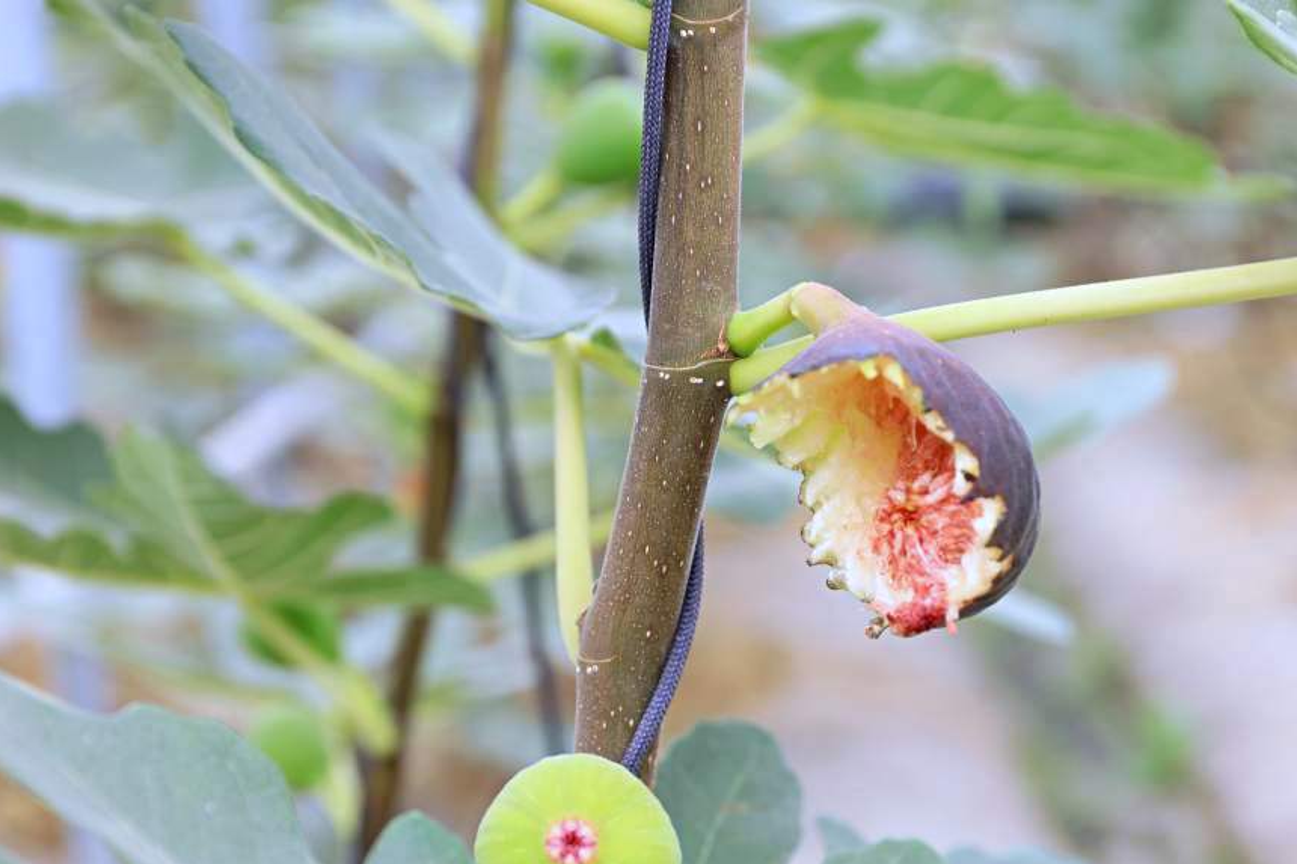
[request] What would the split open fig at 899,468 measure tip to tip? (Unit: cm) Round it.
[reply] 5
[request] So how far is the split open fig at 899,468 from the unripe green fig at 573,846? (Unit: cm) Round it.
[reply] 8
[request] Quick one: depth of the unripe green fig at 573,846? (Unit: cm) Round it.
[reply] 35
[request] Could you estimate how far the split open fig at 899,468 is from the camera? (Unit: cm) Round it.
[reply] 35
